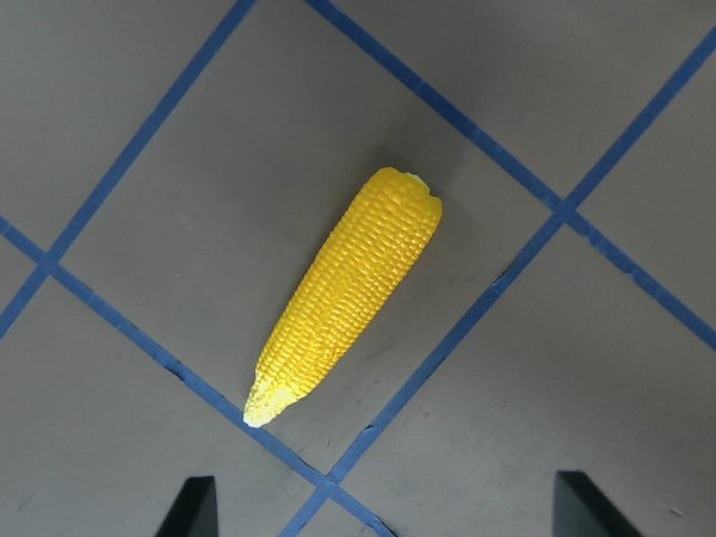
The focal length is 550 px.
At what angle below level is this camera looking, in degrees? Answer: 85 degrees
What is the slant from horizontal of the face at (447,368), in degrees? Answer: 0 degrees
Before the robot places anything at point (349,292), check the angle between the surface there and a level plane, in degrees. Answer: 3 degrees
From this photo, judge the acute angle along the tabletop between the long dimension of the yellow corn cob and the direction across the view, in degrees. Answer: 55 degrees
